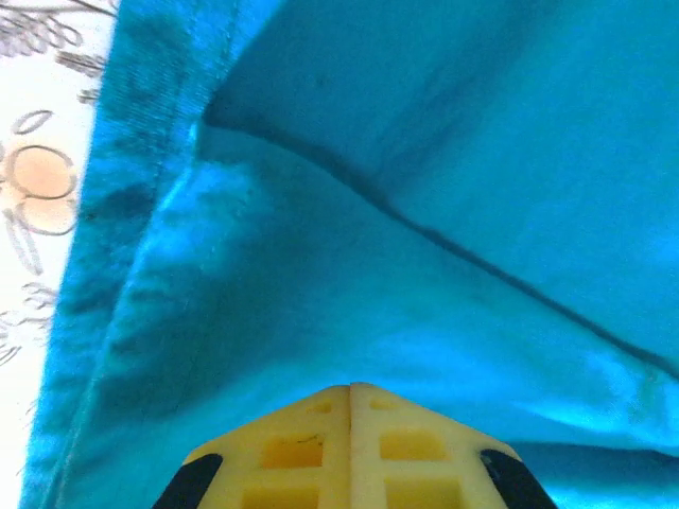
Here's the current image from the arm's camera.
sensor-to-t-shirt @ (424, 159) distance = 9.9 cm
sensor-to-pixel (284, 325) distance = 10.2 cm
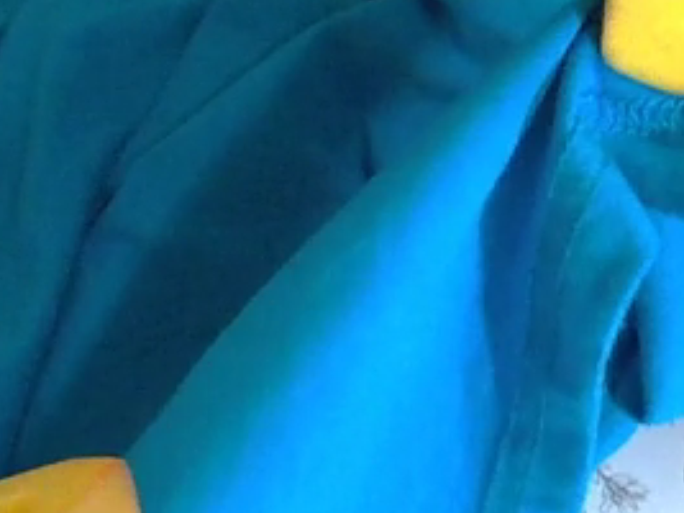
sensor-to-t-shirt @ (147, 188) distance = 32.9 cm
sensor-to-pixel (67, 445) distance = 30.7 cm
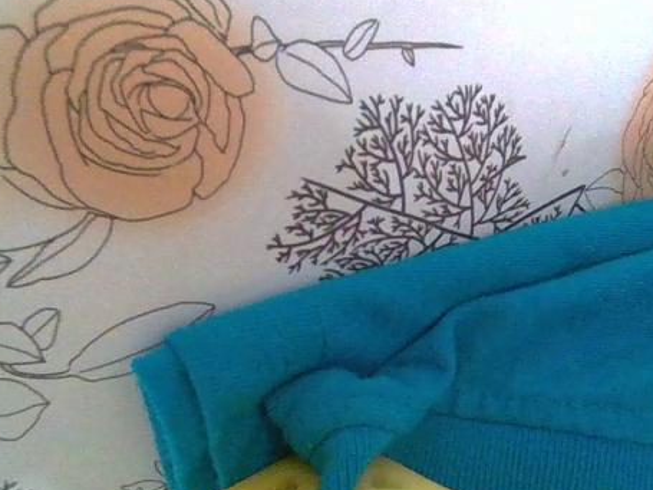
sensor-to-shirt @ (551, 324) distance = 9.8 cm
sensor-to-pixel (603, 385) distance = 9.9 cm
